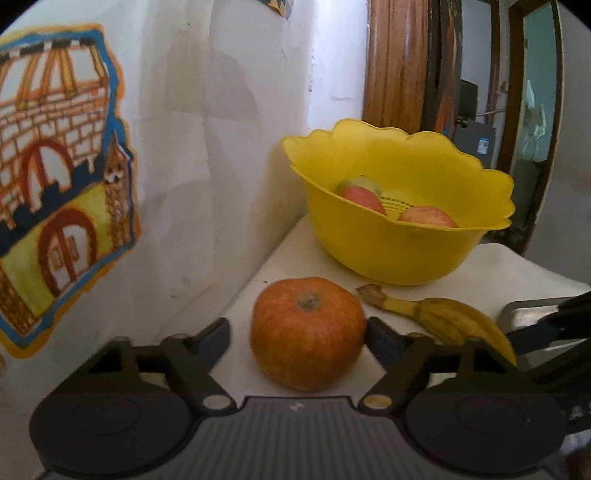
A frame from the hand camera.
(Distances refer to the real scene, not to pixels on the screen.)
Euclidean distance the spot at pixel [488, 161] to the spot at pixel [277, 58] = 171.7 centimetres
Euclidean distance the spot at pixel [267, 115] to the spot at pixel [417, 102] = 19.5 centimetres
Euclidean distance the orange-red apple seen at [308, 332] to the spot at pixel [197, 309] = 8.2 centimetres
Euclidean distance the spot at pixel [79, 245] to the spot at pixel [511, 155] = 236.2 centimetres
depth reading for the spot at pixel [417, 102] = 27.5 centimetres
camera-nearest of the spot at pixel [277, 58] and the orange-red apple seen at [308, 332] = The orange-red apple seen at [308, 332]
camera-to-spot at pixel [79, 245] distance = 7.8 centimetres
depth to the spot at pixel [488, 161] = 133.9 centimetres
